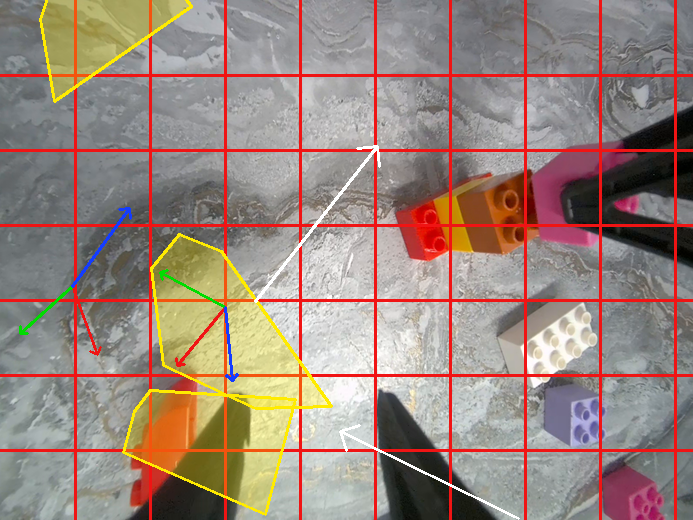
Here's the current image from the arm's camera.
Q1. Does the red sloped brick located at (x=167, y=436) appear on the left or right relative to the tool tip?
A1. left

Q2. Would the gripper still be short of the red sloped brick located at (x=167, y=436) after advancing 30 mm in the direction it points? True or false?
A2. False.

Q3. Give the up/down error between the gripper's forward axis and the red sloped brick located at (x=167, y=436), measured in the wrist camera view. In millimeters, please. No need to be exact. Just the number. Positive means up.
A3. -41

